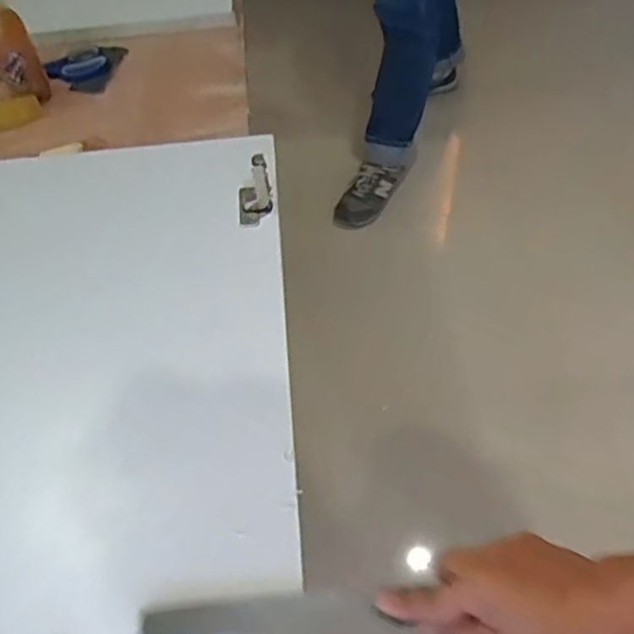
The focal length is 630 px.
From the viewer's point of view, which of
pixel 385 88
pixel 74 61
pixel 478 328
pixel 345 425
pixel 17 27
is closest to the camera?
pixel 17 27

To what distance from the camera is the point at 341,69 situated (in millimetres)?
2101

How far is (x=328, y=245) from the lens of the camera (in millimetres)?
2067

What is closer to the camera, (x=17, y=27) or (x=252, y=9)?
(x=17, y=27)

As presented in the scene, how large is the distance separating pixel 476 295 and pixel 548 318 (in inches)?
8.60

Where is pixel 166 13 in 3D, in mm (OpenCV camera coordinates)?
(-289, -584, 1219)

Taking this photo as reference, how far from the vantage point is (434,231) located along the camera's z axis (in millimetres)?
2011

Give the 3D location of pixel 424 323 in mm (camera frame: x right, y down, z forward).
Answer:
(340, 20, 1999)

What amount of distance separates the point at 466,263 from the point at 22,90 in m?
1.42

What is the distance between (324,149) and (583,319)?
968 mm

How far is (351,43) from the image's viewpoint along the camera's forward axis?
2.12m

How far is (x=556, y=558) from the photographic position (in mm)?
429

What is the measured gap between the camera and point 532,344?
6.201ft

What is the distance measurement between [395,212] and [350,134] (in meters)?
0.29

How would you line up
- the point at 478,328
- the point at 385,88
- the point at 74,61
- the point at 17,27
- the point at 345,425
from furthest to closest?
the point at 478,328 > the point at 385,88 > the point at 345,425 > the point at 74,61 > the point at 17,27

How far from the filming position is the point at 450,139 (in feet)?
6.60

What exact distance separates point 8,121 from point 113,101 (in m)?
0.14

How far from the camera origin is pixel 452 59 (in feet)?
6.46

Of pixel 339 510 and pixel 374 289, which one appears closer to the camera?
pixel 339 510

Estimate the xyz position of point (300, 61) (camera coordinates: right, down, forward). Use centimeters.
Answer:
(-5.5, -85.1, 210.8)

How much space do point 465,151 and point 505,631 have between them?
178.6 cm

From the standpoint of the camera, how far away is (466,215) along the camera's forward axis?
1.98 m

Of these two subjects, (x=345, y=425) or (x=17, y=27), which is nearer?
(x=17, y=27)
